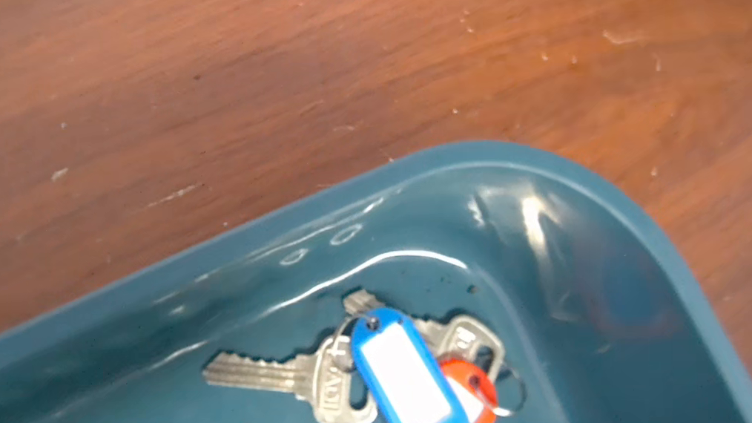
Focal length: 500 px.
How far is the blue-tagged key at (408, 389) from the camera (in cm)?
14.6
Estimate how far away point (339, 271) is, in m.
0.160
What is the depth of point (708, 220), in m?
0.185
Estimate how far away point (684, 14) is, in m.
0.205
